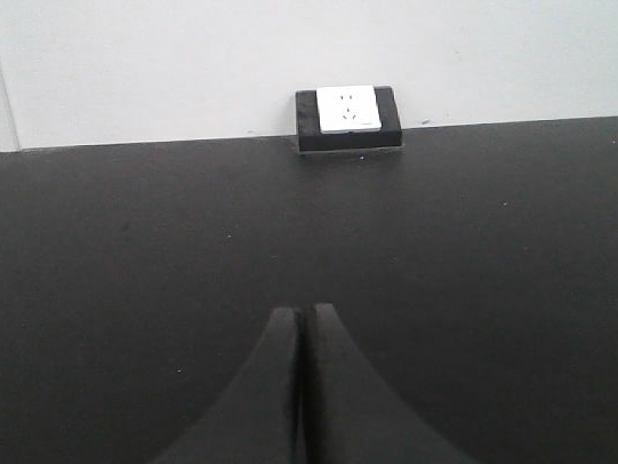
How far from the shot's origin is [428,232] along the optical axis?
21.31 inches

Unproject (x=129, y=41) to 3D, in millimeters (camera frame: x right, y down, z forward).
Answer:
(-249, -265, 771)

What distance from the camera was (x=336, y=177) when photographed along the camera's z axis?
0.678m

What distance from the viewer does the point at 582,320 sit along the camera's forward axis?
0.413 m

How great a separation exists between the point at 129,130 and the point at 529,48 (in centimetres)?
60.5

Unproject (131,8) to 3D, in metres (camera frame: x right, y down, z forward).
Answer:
(-0.240, -0.303, 0.750)

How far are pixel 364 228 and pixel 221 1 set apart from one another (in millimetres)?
413

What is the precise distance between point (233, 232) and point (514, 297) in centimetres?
25.9

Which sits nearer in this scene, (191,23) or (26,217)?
(26,217)

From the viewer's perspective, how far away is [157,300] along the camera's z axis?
0.441 metres

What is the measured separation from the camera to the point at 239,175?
2.262 feet

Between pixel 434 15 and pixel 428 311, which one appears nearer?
pixel 428 311

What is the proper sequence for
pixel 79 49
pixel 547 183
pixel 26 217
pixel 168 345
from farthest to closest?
pixel 79 49
pixel 547 183
pixel 26 217
pixel 168 345

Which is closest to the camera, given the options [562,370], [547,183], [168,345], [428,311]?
[562,370]

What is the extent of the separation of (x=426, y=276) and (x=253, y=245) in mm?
160

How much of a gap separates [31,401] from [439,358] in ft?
0.837

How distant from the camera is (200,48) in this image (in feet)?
2.581

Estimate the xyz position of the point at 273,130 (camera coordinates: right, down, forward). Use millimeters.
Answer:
(-54, -155, 852)

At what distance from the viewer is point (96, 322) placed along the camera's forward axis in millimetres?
416

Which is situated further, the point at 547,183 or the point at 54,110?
the point at 54,110

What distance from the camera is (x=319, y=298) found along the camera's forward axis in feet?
1.446

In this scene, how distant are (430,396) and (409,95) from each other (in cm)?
59.4

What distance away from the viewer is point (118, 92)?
80.1cm
